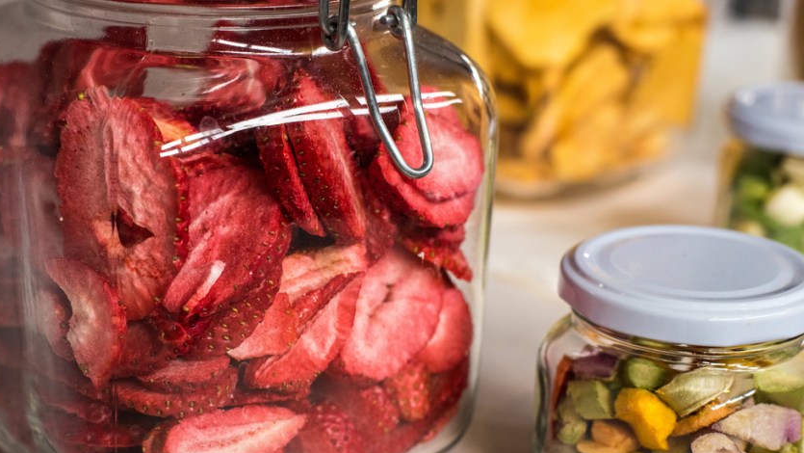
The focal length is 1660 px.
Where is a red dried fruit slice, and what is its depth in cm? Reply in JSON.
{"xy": [121, 199], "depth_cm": 31.5}
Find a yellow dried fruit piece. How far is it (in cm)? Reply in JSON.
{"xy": [550, 10], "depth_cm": 49.3}
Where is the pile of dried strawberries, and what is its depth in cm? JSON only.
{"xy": [205, 271], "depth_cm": 31.4}
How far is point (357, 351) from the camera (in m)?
0.33
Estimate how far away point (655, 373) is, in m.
0.33
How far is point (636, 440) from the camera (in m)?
0.33
